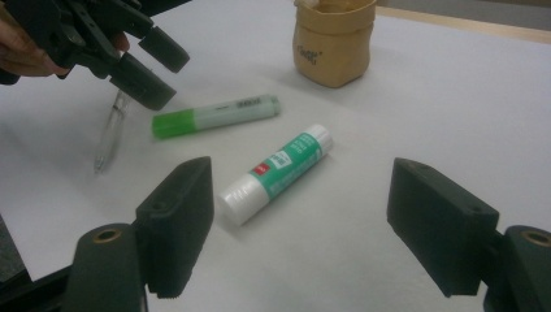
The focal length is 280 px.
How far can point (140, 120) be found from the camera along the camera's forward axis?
0.293 m

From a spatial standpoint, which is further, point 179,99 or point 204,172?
point 179,99

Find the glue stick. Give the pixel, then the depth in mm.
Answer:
(276, 172), 193 mm

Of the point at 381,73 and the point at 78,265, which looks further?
the point at 381,73

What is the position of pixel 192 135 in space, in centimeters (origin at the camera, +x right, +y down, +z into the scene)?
(-7.8, -1.9, 26.7)

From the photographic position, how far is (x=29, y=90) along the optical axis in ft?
1.183

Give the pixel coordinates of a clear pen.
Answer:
(111,137)

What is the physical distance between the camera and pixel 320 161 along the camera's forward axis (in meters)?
0.229

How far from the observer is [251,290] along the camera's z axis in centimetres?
16.2

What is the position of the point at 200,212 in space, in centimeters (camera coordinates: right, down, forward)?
(-2.2, 1.7, 8.5)

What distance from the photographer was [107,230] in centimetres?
6.6

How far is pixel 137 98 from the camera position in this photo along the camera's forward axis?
0.667 feet

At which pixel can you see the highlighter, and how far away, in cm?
[215,116], 26.8 cm

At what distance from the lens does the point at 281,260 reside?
17.3cm

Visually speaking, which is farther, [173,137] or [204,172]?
[173,137]

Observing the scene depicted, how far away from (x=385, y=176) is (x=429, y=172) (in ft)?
0.433

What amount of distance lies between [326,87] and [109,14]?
20.9 cm

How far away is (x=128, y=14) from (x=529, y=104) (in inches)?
14.24

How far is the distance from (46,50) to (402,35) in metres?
0.384

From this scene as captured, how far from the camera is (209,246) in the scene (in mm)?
184
